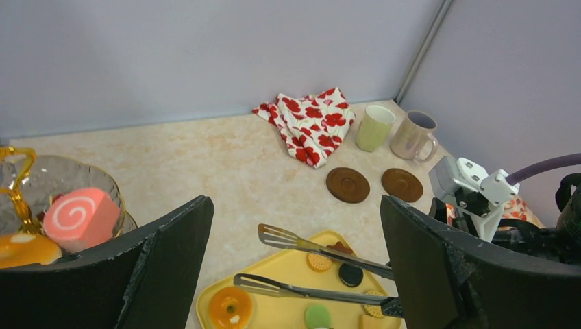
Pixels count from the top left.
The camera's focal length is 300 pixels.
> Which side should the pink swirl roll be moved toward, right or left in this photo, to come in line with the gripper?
right
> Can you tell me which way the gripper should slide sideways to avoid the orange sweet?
right
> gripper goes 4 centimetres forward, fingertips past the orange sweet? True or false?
True
